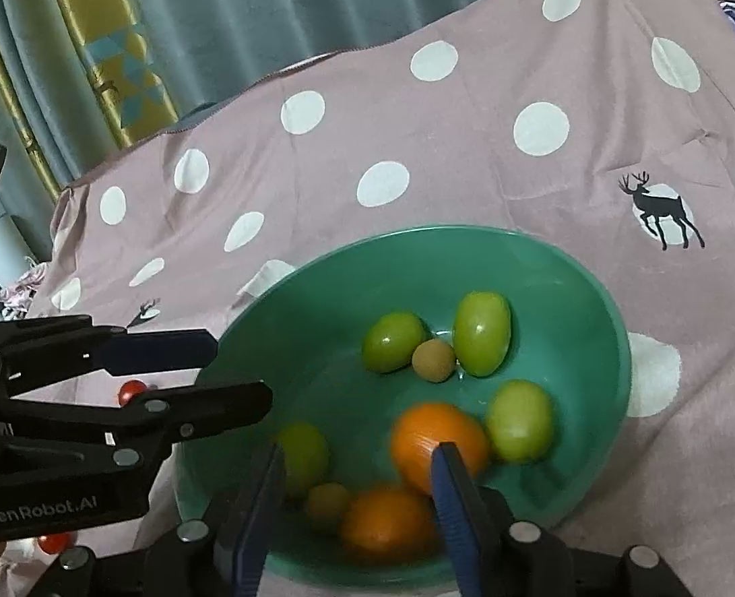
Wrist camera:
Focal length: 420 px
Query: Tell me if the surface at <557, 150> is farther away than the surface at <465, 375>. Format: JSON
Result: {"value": true}
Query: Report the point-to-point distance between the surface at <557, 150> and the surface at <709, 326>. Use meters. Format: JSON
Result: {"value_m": 0.251}
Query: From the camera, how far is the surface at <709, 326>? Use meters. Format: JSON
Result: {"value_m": 0.215}
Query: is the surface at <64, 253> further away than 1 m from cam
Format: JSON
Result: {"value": false}
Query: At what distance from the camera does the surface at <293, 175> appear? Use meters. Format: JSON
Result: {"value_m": 0.551}
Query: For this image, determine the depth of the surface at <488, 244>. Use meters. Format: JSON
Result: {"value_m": 0.231}
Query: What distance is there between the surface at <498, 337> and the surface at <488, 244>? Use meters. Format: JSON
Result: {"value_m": 0.054}
